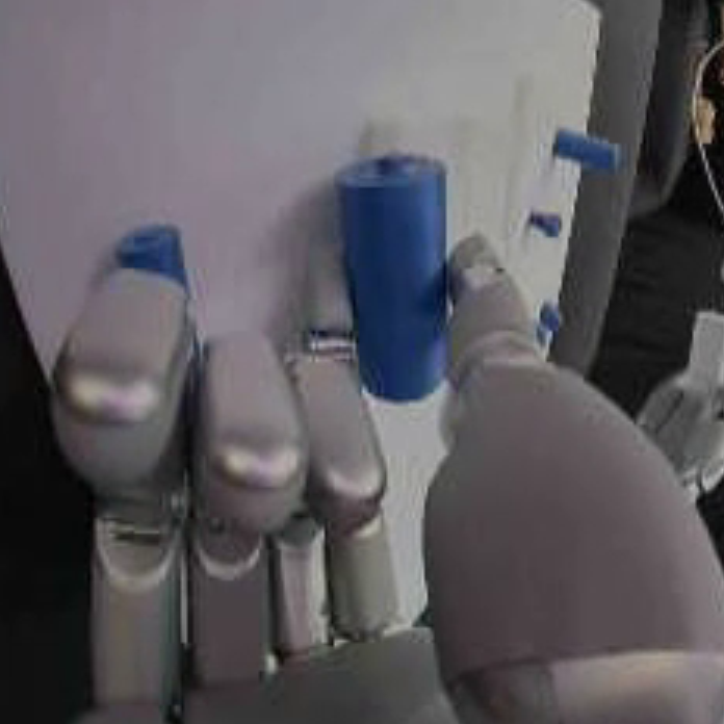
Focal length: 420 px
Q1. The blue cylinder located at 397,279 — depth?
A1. About 12.3 centimeters from the camera.

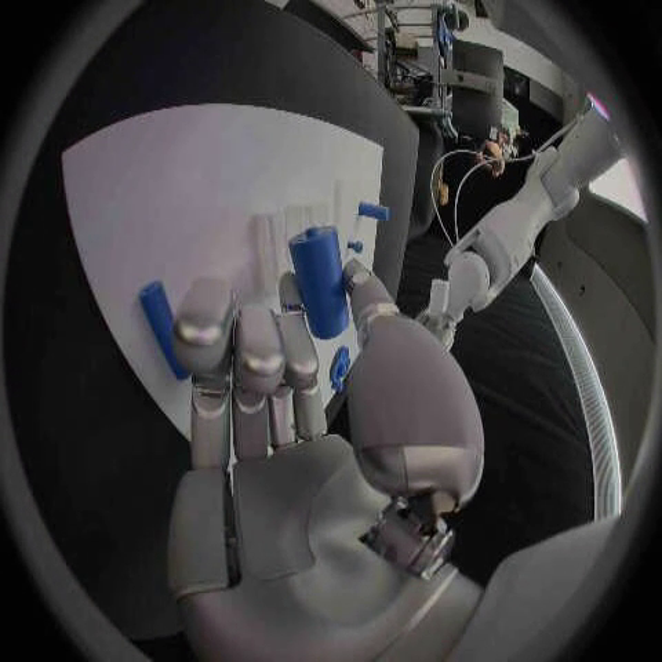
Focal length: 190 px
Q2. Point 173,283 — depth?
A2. About 8.6 centimeters from the camera.

